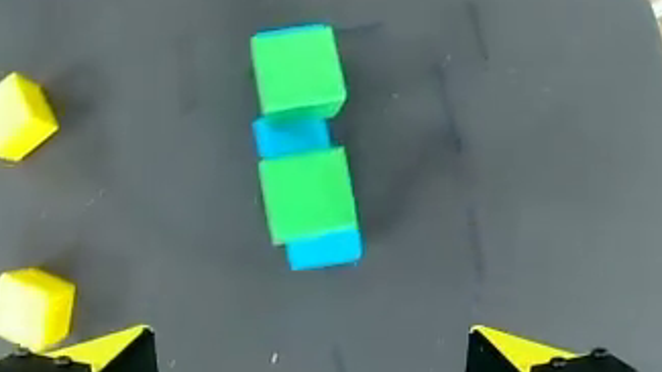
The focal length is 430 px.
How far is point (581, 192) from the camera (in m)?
0.227
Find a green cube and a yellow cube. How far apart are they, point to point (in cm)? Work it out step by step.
Green cube: pixel (306, 188), depth ≈ 15.0 cm
Yellow cube: pixel (13, 116), depth ≈ 16.2 cm
Difference across the image ≈ 14.5 cm
Depth difference = 16.2 − 15.0 = 1.2 cm
Straight-line distance = √(difference across the image² + depth difference²) = √(14.5² + 1.2²) = 14.5 cm
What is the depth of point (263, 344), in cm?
19.9
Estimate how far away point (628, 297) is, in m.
0.227
